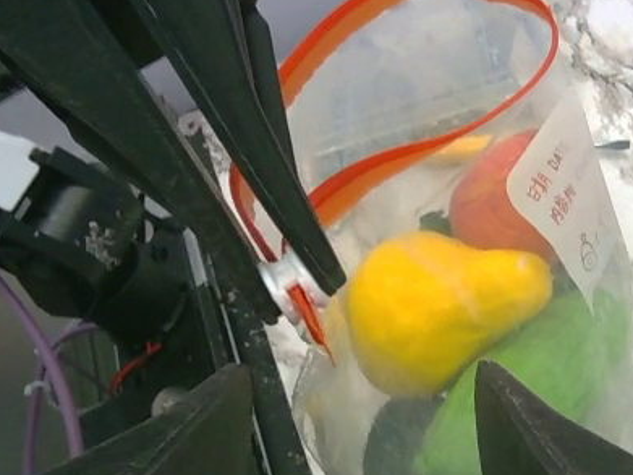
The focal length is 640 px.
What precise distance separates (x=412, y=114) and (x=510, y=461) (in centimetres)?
41.8

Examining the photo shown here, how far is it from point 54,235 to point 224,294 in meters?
0.146

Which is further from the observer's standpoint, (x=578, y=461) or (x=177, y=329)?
(x=177, y=329)

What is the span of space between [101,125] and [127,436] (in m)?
0.054

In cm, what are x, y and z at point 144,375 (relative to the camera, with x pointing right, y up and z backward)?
(-12.5, -10.1, -47.5)

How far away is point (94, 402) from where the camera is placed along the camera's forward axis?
484 mm

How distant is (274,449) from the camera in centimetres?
39.6

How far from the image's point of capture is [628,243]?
37.1 centimetres

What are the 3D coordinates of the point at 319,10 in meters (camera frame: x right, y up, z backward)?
(0.005, 0.236, -0.689)

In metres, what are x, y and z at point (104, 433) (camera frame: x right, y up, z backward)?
(-0.150, -0.140, -0.459)

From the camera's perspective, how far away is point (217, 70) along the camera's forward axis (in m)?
0.118

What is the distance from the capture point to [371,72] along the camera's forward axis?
55.0 centimetres

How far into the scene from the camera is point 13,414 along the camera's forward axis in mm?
513

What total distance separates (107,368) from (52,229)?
152 millimetres

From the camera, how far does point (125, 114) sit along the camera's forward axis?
118 mm

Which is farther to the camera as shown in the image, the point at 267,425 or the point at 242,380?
the point at 267,425

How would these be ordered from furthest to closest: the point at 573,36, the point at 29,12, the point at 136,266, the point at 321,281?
the point at 573,36 → the point at 136,266 → the point at 321,281 → the point at 29,12

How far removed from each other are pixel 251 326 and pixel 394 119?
0.192 m

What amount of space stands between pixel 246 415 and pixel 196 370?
0.325 meters

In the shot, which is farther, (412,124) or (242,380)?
(412,124)

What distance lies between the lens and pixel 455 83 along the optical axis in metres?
0.498

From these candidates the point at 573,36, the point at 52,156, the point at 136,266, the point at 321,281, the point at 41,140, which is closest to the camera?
the point at 321,281

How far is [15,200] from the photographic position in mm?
389
